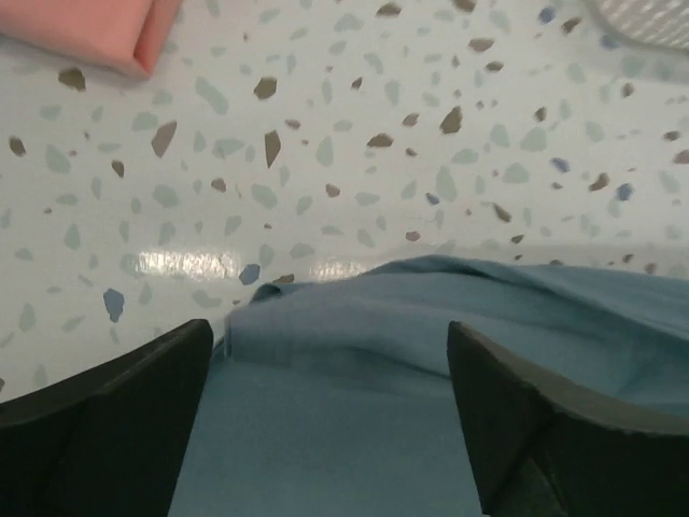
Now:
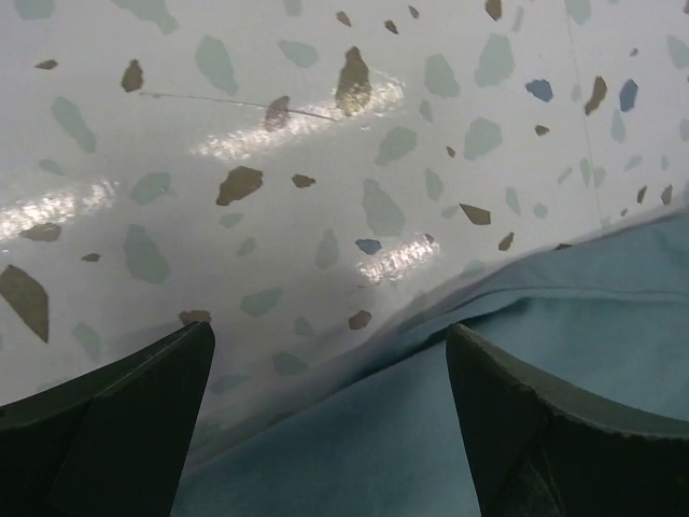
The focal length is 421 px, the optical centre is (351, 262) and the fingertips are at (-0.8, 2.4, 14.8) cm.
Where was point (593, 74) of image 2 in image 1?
[600, 170]
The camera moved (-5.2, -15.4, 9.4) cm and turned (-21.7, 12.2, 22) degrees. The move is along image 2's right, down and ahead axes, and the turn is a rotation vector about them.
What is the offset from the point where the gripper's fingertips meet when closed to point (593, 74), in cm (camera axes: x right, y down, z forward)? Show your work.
Same point in image 1: (600, 170)
Lens distortion: small
With the camera's turn undone = (600, 170) rotated by (21.7, -12.2, -22) degrees = (442, -86)
Shift in y = -86 - 74 = -160 px
Pixels from centre = -86 - 262 = -348 px
Depth = (focal length × move down - pixels from centre × move ahead) / shift = (421 × (-15.4) - (-348) × 9.4) / (-160) = (-6483.4 - (-3271.2)) / (-160) = -3212.2 / (-160) = 20.1 cm
Right of the camera ≈ 11.7 cm
Down from the camera ≈ -9.1 cm
From the fingertips = (right, down, depth) - fingertips = (11.7, -9.1, 20.1) - (-0.8, 2.4, 14.8) = (12.5, -11.5, 5.3) cm
Between the fingers? no
